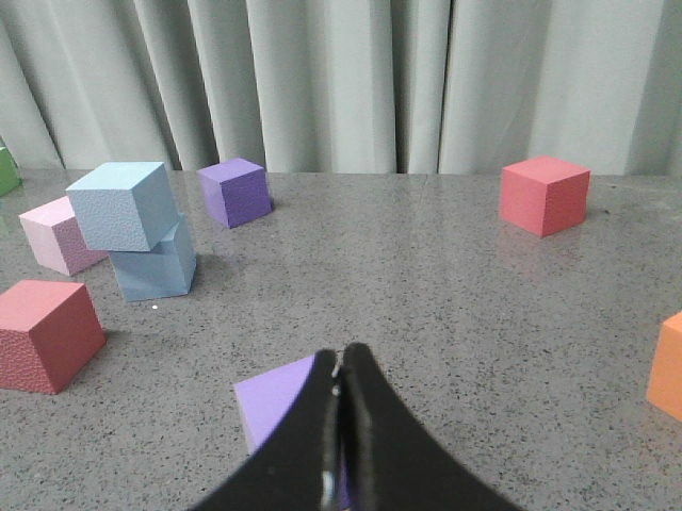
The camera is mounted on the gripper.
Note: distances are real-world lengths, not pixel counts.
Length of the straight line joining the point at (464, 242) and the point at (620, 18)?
Close to 0.321 metres.
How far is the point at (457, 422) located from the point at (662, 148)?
It's about 0.527 metres.
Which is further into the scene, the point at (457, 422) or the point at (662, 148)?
the point at (662, 148)
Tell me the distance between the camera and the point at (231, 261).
Close to 0.553 metres.
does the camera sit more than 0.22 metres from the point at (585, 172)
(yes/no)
Yes
